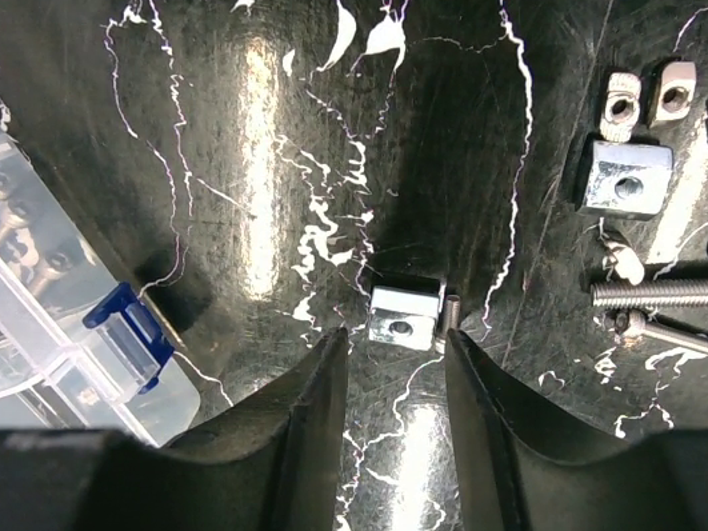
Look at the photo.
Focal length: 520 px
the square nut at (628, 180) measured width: 19 millimeters
